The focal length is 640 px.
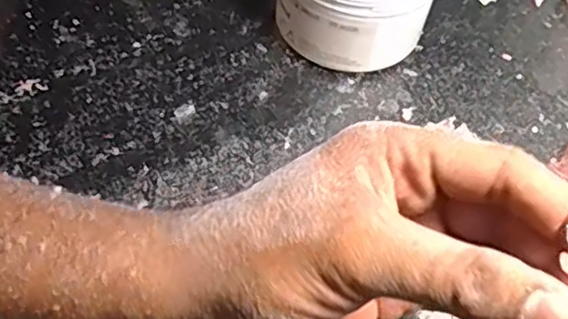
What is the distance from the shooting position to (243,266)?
20.3 cm

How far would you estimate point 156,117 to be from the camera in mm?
349

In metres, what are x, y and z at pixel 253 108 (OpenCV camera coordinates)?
(-0.017, -0.029, 0.358)

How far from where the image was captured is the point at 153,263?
0.701 ft

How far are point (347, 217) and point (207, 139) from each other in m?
0.162

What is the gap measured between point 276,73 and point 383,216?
0.193 meters

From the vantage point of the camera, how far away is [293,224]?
0.200 m

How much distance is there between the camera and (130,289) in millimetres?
215

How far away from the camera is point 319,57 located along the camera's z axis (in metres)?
0.375

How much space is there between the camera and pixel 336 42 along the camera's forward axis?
0.359m

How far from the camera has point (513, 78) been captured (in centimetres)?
39.3

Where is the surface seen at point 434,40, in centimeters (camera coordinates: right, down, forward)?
(9.3, -7.5, 40.2)

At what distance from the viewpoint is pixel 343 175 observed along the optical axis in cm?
21.1

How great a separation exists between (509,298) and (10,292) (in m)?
0.159

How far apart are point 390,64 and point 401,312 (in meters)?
0.177

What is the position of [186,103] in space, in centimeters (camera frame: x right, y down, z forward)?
(-5.5, -3.2, 35.7)

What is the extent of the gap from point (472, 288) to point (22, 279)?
145 millimetres
